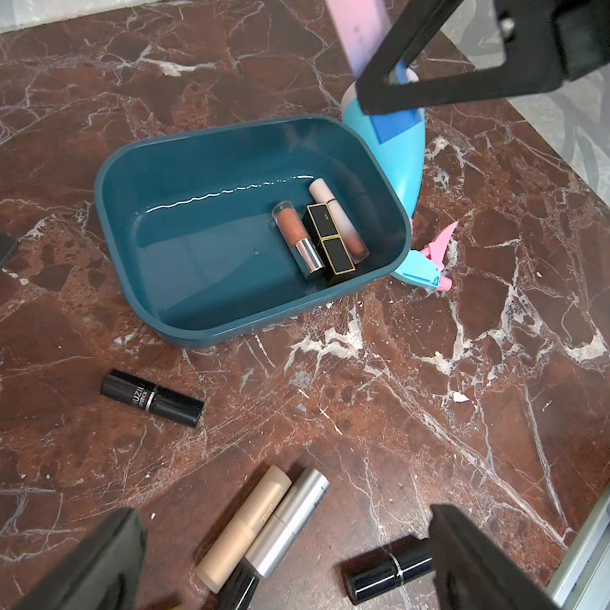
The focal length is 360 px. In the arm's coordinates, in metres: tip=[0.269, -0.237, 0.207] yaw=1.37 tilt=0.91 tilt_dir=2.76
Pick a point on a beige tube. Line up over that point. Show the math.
Beige tube: at (223, 556)
Where the gripper would land: (224, 506)
Offset right in the picture ~ 0.000 m
Offset up in the picture ~ -0.029 m
Picture right, in the arm's axes = (cos(yaw), sin(yaw)) = (cos(1.37), sin(1.37)) = (0.199, 0.980)
Picture up, in the arm's axes = (-sin(yaw), cos(yaw)) = (-0.980, 0.199)
Move = offset right * picture right + offset up * picture up = 0.000 * (0.199, 0.980) + (-0.029) * (-0.980, 0.199) = (0.028, -0.006) m
Goal = tip + move = (0.269, -0.237) + (0.028, -0.006) = (0.297, -0.243) m
Distance to move = sqrt(0.028**2 + (-0.006)**2) = 0.029 m
Lined up to begin with (within 0.02 m)? 0.029 >= 0.02, so no
